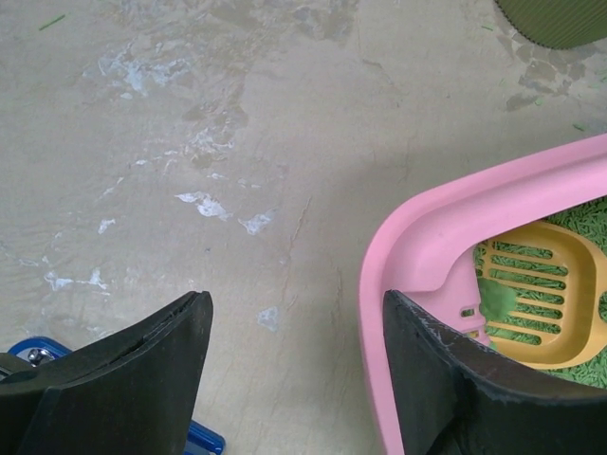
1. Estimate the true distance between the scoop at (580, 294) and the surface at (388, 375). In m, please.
0.166 metres
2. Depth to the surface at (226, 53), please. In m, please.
0.322 metres
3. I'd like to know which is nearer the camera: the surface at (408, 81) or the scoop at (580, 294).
the scoop at (580, 294)
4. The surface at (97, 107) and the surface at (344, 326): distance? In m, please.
0.243 metres
